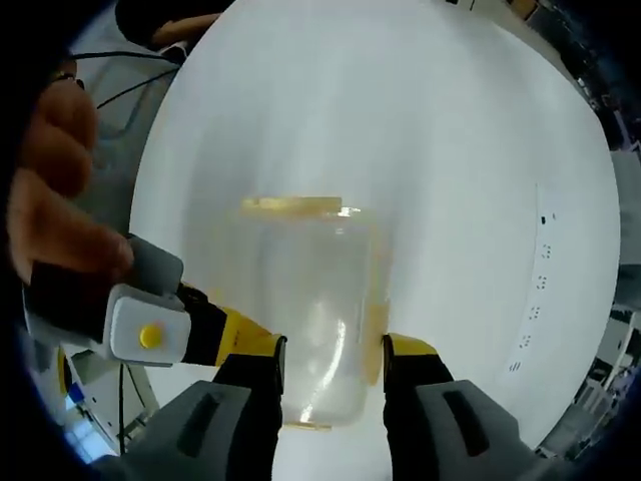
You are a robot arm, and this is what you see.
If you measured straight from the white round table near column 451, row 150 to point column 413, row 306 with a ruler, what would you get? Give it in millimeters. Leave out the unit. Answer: 166
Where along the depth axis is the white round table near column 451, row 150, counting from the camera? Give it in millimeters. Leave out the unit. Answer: 181
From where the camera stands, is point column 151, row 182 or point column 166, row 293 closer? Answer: point column 166, row 293
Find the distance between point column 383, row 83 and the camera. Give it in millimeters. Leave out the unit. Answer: 183
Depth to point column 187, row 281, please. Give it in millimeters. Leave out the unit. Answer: 209
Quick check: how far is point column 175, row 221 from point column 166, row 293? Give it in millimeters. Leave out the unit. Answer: 188
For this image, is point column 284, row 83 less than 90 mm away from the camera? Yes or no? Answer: No
